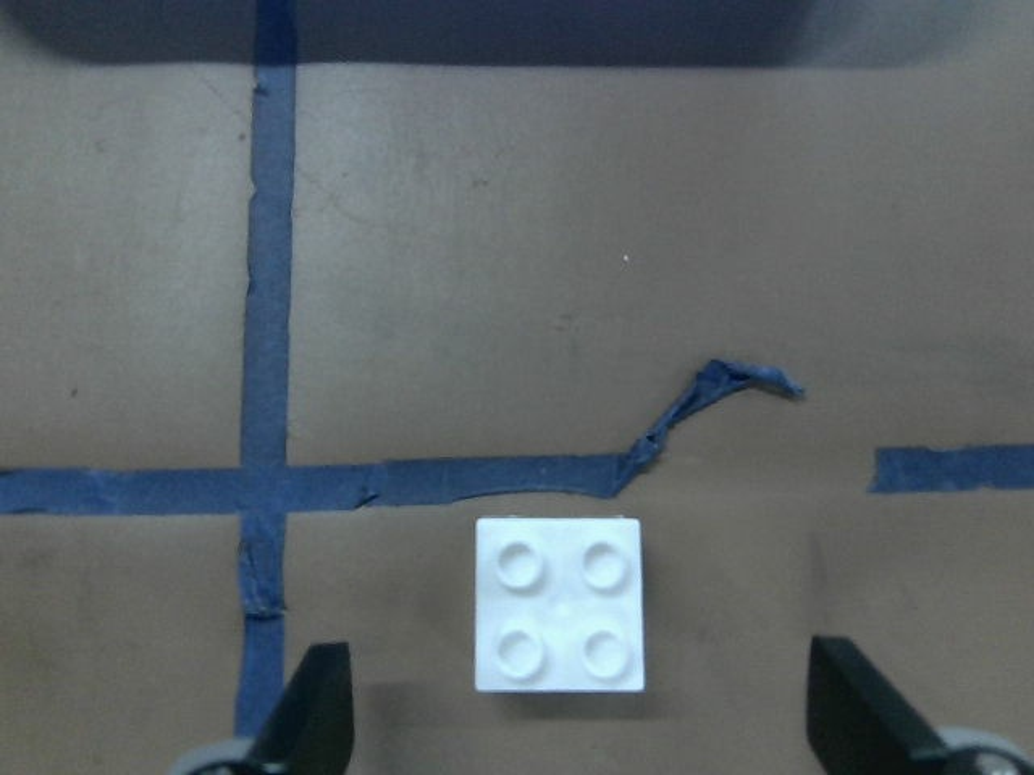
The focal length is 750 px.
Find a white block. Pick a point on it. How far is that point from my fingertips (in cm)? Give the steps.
Where the fingertips would meet: at (575, 658), depth ≈ 16.0 cm
White block: at (558, 617), depth ≈ 14.1 cm
Ahead = object depth − fingertip depth = 14.1 − 16.0 = -1.9 cm
Right of the fingertips ≈ -0.5 cm
Down from the fingertips ≈ -1.4 cm
Distance = √(ahead² + right² + down²) = √((-1.9)² + (-0.5)² + (-1.4)²) = 2.4 cm
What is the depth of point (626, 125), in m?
0.180
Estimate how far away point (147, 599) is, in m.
0.160
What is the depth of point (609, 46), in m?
0.184
